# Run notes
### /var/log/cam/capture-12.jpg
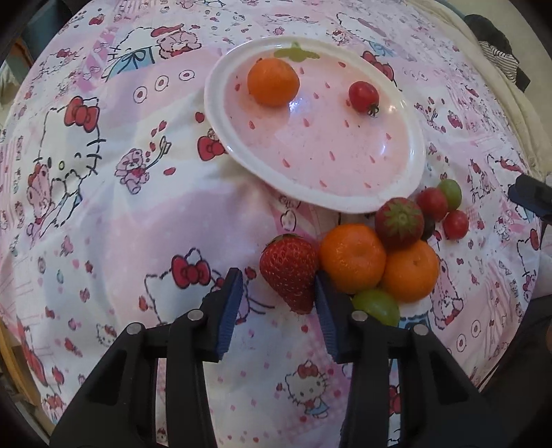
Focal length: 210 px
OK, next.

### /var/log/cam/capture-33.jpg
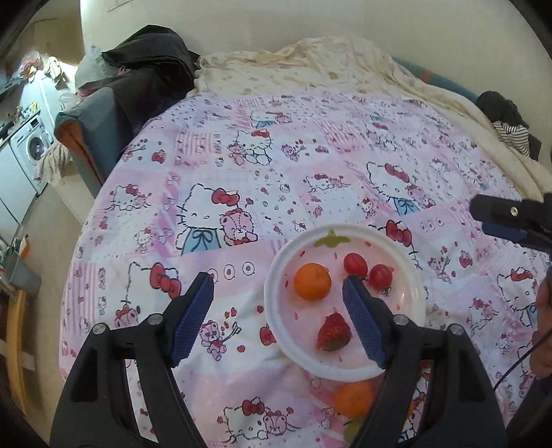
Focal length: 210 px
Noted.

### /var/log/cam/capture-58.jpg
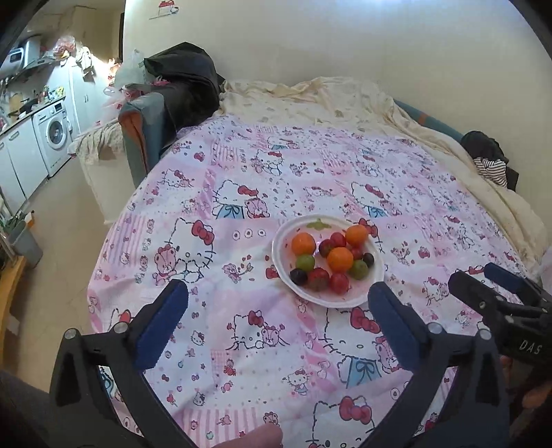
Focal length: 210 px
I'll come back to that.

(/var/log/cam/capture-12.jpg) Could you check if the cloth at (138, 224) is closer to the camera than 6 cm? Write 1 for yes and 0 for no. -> 0
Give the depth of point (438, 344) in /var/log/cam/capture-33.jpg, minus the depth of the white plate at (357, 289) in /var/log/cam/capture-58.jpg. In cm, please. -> -26.9
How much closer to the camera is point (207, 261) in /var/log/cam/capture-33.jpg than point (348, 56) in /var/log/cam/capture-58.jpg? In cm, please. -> 100.1
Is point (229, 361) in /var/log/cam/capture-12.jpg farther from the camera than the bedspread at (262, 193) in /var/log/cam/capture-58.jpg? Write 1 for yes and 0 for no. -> 0
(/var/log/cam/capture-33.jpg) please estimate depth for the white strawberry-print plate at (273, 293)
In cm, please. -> 22.1
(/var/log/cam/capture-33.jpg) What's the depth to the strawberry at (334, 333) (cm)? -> 18.7
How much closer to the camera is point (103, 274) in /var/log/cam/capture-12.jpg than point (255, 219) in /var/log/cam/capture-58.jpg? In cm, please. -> 29.5
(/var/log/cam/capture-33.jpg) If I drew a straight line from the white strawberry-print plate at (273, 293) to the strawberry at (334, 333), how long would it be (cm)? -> 7.8
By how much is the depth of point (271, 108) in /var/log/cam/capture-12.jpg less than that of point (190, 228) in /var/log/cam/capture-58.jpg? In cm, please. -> 17.9
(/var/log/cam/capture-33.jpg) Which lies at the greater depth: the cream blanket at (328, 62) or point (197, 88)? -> cream blanket at (328, 62)
